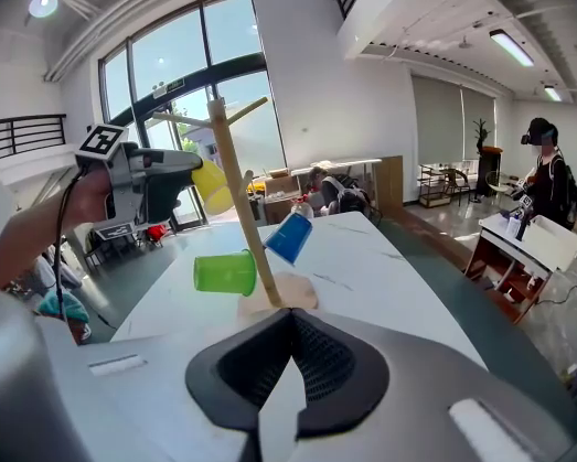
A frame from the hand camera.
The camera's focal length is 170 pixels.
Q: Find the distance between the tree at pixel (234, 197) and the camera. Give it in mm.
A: about 215 mm
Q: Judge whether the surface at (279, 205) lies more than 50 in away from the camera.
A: yep
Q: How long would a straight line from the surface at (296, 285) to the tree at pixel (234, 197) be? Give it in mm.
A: about 216 mm
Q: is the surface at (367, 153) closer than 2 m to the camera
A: nope
